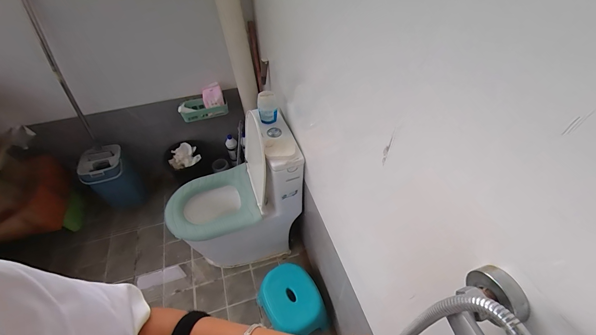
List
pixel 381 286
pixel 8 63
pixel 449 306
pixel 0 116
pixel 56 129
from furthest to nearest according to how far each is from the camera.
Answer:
1. pixel 56 129
2. pixel 0 116
3. pixel 8 63
4. pixel 381 286
5. pixel 449 306

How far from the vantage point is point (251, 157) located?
1.394 metres

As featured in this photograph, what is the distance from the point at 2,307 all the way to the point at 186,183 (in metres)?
1.253

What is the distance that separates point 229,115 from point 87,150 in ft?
2.612

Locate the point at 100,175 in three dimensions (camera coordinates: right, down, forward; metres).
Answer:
(-1.042, 0.044, 1.441)

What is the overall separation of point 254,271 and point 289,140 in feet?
2.643

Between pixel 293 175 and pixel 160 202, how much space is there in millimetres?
1126

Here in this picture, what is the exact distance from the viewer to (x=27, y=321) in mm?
174

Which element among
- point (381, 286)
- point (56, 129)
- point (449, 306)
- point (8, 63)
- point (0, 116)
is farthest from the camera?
point (56, 129)

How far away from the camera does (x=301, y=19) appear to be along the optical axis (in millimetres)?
1266

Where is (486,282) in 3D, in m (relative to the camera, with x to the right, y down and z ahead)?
(0.204, 0.124, 0.296)

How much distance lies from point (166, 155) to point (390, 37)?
144.2cm

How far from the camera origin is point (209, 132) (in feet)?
5.845

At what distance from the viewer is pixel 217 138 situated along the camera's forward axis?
1.842 m

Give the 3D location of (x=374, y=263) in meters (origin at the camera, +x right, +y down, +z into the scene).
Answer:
(0.229, 0.288, 0.819)

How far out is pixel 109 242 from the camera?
5.221 ft

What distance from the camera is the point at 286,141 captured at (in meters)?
1.047

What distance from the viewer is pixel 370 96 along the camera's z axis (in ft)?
3.522

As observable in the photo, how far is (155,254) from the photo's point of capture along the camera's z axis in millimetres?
1534

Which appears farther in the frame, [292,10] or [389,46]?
[292,10]

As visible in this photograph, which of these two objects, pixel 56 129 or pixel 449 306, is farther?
pixel 56 129

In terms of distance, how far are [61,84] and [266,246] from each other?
122.8cm

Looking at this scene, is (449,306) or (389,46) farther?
(389,46)
